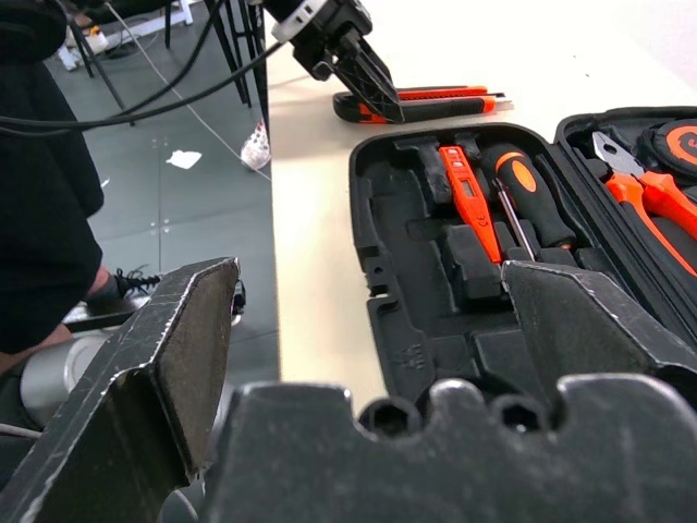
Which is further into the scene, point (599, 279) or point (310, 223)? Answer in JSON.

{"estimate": "point (310, 223)"}

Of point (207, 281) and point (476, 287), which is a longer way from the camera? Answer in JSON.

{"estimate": "point (476, 287)"}

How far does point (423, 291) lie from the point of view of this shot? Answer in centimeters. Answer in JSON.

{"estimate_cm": 24.9}

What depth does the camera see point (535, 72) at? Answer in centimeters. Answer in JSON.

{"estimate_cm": 41.2}

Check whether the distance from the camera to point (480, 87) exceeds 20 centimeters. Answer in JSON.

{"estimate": true}

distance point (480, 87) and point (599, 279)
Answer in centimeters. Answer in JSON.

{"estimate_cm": 33.3}

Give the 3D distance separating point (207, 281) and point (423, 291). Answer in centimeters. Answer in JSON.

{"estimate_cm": 18.3}

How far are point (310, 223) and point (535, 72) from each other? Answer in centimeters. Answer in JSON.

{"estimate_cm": 28.4}

